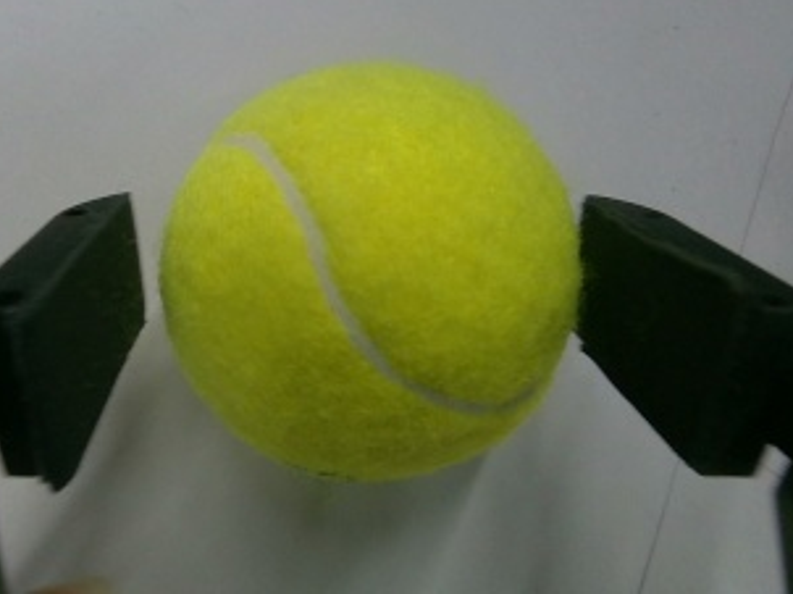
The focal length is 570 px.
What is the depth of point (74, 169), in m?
0.131
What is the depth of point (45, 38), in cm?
14.6
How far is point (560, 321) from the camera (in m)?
0.075
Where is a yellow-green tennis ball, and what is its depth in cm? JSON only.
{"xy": [368, 279], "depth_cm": 6.4}
